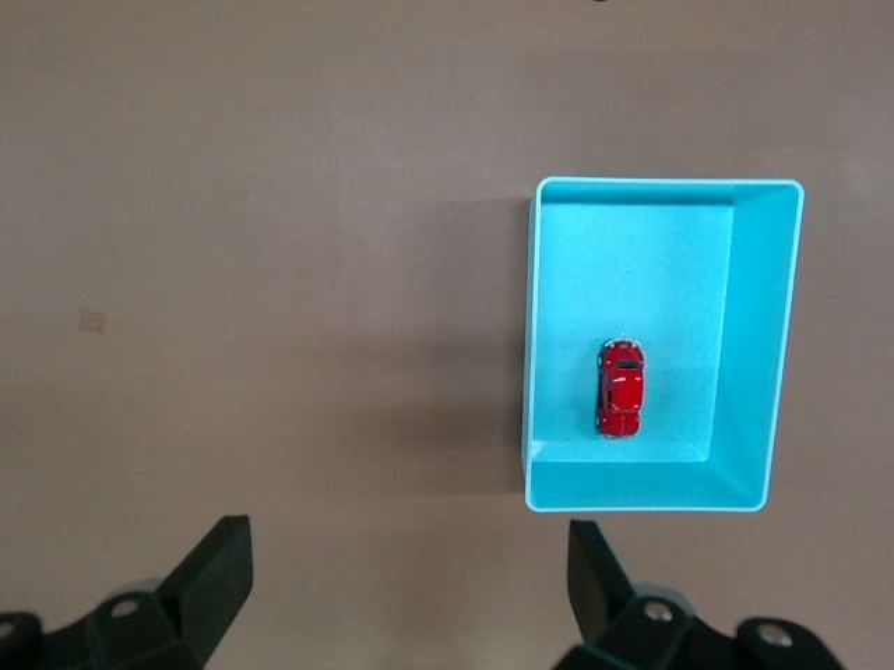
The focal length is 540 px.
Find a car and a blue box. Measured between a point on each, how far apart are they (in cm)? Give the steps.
Car: at (622, 362), depth ~ 57.2 cm
Blue box: at (678, 265), depth ~ 59.2 cm
Difference across the image ~ 12.5 cm
Depth difference = 59.2 - 57.2 = 2.0 cm
Straight-line distance = sqrt(difference across the image**2 + depth difference**2) = sqrt(12.5**2 + 2.0**2) = 12.7 cm
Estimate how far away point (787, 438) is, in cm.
62.7
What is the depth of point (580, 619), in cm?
13.4
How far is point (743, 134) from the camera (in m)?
0.57
